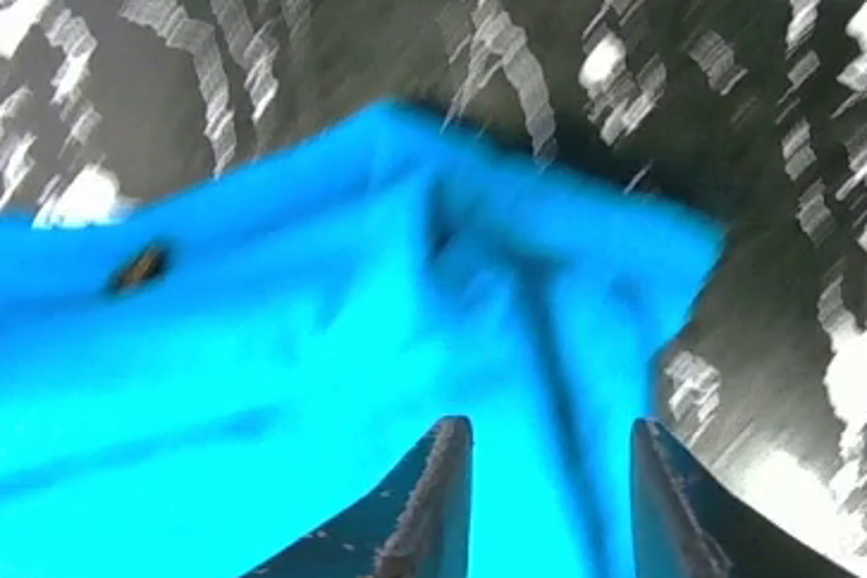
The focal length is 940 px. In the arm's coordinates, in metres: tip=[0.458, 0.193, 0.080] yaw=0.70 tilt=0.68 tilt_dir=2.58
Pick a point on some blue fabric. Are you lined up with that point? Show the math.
Blue fabric: pixel (5, 428)
Going straight down, the gripper lands at: (601, 367)
Gap right in the picture ≈ -0.143 m
Gap up in the picture ≈ -0.022 m
Picture right, in the arm's axes = (cos(yaw), sin(yaw)) = (cos(0.70), sin(0.70)) = (0.765, 0.644)
Picture up, in the arm's axes = (-sin(yaw), cos(yaw)) = (-0.644, 0.765)
Move = gap right × picture right + gap up × picture up = -0.143 × (0.765, 0.644) + (-0.022) × (-0.644, 0.765) = (-0.095, -0.109) m
Target = tip + move = (0.458, 0.193) + (-0.095, -0.109) = (0.363, 0.084) m
Length of the move = √((-0.095)² + (-0.109)²) = 0.145 m
Lined up (within 0.02 m)? 0.145 ≥ 0.02, so no
